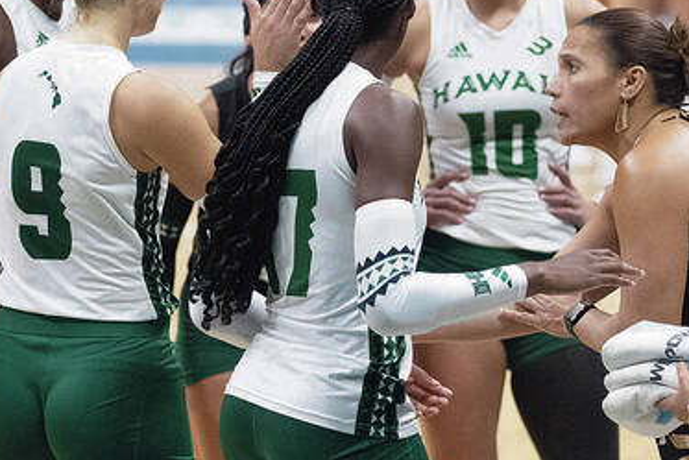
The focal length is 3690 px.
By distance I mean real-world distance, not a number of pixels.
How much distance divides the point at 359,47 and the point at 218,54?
67.3 feet

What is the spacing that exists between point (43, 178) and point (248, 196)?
0.50 m

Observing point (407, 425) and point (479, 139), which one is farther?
point (479, 139)

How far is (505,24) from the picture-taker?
30.6ft

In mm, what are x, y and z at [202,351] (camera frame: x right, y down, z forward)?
(-333, 285, 8624)

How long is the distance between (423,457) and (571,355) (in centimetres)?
234

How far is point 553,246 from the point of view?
29.8 feet

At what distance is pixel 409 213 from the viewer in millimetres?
6099

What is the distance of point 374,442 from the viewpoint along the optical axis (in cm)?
645

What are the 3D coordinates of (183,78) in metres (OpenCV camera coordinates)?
(-1.13, -1.07, 25.96)

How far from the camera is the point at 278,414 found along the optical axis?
6427 millimetres

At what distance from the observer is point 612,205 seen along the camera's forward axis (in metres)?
6.76

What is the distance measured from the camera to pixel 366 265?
20.1 ft

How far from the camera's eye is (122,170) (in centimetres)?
670

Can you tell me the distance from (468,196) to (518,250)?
186 millimetres

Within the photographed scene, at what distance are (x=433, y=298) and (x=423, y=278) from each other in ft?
0.18

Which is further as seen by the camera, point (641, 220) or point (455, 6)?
point (455, 6)

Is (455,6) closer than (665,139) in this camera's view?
No

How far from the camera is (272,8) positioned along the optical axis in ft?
23.1

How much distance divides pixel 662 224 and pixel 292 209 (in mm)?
665

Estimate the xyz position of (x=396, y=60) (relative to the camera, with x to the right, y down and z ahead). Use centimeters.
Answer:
(13, -43, 944)
